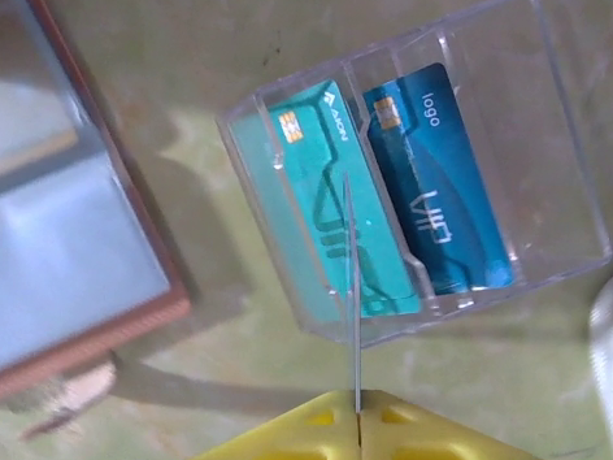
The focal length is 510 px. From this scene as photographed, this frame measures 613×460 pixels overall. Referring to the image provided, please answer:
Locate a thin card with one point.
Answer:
(351,295)

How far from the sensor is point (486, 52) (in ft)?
0.74

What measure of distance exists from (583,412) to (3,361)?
10.77 inches

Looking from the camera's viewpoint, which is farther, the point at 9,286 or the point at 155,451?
the point at 155,451

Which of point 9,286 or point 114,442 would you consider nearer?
point 9,286

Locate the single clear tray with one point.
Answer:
[540, 113]

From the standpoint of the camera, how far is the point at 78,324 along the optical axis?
0.21 m

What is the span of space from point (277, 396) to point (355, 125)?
0.13 meters

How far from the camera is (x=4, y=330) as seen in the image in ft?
0.69

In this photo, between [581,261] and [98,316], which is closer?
[98,316]

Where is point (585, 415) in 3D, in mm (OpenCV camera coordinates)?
(146, 98, 255)

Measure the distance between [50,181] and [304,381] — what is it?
0.14 metres

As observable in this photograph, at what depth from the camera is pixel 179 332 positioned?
23.0 centimetres

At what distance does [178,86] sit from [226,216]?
5.8 centimetres

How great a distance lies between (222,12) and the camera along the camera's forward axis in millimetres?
214

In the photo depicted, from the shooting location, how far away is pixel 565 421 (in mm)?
254

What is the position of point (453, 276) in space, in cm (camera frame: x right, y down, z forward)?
(5.8, 1.8, 19.6)

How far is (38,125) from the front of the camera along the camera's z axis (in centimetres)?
20.1

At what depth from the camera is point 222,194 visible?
0.22 metres
